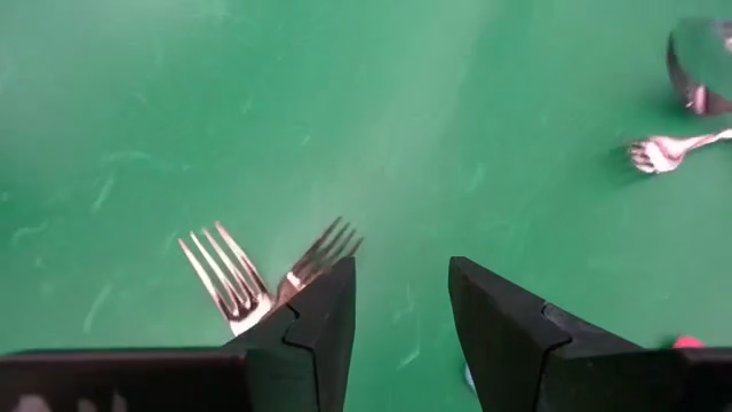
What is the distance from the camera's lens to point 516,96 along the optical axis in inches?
10.15

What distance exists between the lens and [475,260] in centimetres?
21.4

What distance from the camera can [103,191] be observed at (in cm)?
21.8

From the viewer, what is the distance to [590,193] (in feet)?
0.766

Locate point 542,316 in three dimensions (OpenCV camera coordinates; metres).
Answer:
(0.032, 0.020, 0.069)

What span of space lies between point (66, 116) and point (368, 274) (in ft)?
0.714

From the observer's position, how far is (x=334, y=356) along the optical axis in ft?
0.239

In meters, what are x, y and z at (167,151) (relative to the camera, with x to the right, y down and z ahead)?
(-0.126, -0.036, 0.229)

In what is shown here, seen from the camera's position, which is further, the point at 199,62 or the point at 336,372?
the point at 199,62

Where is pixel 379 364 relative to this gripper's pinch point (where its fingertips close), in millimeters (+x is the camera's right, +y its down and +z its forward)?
(-5, 61, 82)

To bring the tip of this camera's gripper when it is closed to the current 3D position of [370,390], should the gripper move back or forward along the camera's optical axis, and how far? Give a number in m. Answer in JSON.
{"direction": "forward", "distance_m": 0.077}

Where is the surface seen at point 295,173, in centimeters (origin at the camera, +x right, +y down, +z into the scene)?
(-4.5, -2.2, 22.8)

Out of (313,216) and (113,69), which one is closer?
(313,216)

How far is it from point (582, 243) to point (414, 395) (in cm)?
13.3

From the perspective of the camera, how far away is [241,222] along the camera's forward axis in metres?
0.215

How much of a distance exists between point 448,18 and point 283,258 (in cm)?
21.7

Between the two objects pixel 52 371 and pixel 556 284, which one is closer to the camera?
pixel 52 371

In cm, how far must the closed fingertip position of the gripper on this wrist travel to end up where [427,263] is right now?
10.5

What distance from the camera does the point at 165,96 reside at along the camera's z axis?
0.798ft

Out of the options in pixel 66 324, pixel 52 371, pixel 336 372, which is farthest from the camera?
pixel 66 324

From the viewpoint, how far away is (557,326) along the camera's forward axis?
0.065 m

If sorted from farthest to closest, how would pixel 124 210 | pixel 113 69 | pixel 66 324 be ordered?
1. pixel 113 69
2. pixel 124 210
3. pixel 66 324

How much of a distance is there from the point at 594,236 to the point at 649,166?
6.5 centimetres

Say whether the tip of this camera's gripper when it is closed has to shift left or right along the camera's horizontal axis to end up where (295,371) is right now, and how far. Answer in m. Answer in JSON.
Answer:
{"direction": "left", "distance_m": 0.020}

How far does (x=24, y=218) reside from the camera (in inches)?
8.25

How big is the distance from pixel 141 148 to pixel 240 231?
0.284 ft

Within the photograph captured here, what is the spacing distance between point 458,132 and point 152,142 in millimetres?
195
